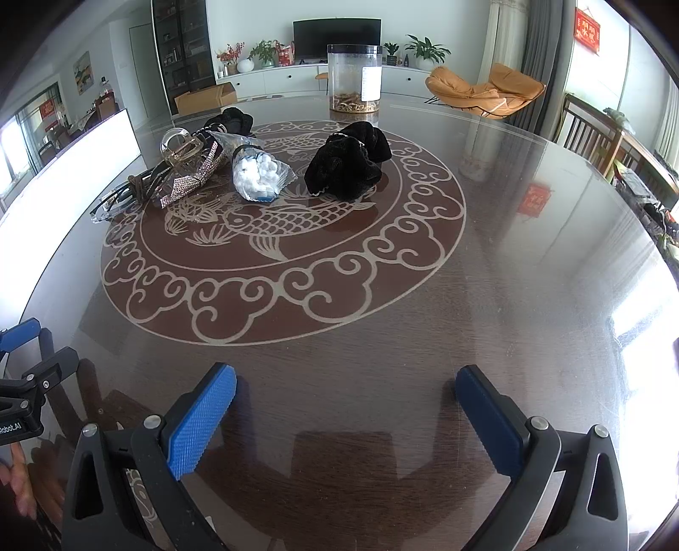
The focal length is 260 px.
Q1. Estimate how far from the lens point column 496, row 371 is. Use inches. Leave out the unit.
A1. 4.5

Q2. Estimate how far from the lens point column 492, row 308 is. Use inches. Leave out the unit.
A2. 5.4

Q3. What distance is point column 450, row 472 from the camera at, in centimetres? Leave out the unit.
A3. 8.7

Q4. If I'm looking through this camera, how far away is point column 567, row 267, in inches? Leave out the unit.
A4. 6.3

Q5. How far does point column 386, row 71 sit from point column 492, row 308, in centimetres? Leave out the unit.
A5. 288.8

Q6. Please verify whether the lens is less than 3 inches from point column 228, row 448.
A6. Nope.

